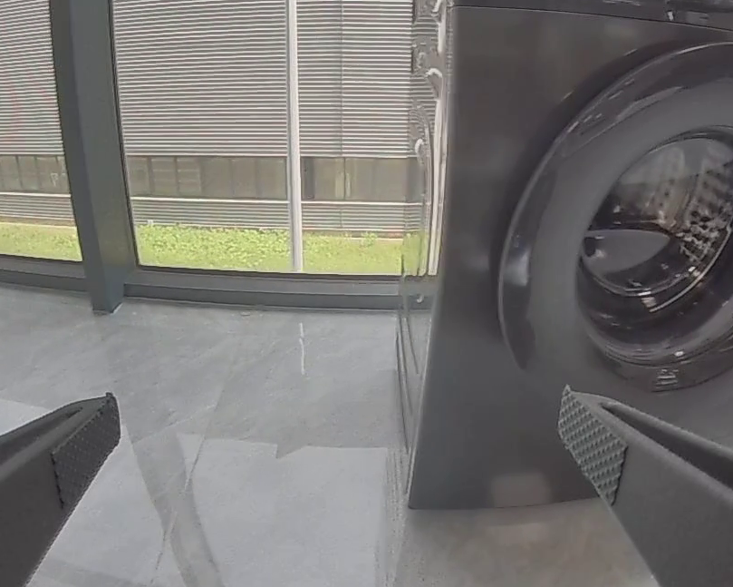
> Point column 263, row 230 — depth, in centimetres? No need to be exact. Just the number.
120
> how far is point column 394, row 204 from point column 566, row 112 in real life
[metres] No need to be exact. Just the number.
0.76
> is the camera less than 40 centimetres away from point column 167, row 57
no
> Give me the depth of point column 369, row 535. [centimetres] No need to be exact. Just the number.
71
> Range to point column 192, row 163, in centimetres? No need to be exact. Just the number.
110
